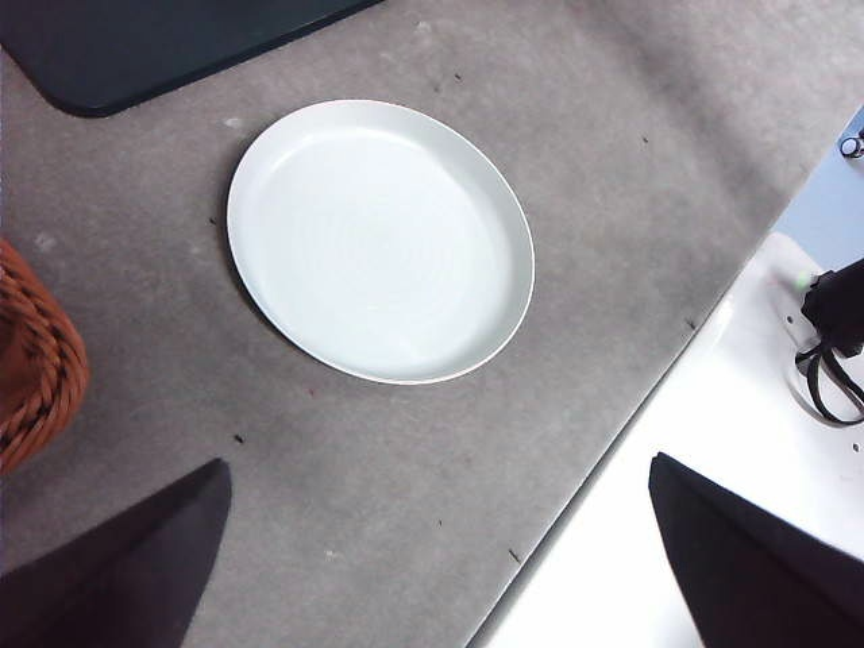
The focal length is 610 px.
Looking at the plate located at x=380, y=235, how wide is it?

0.186 m

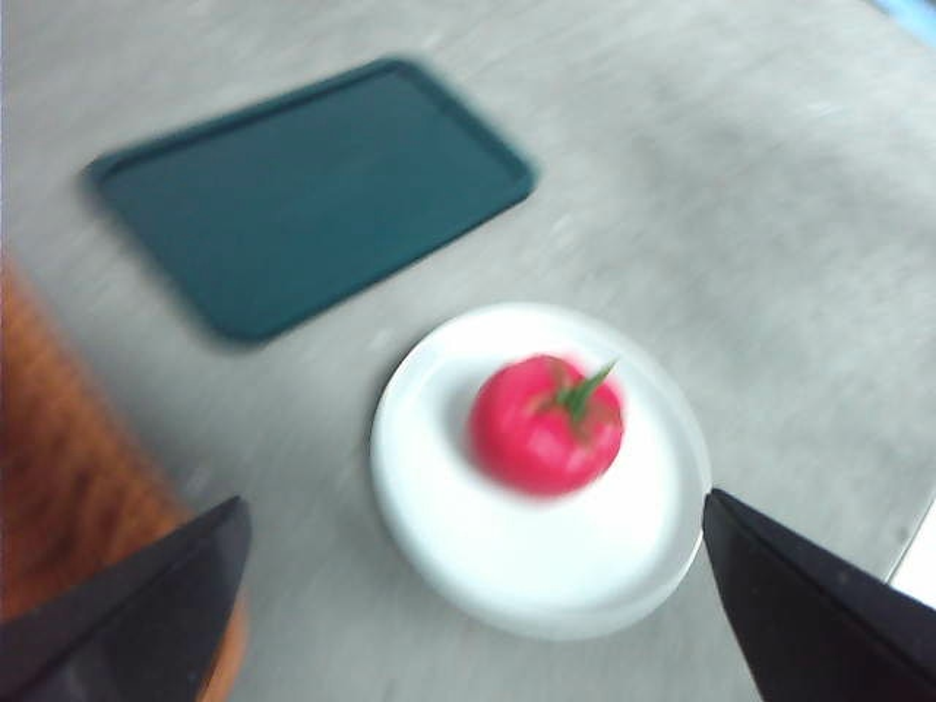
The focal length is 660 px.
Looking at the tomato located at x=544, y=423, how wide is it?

0.080 m

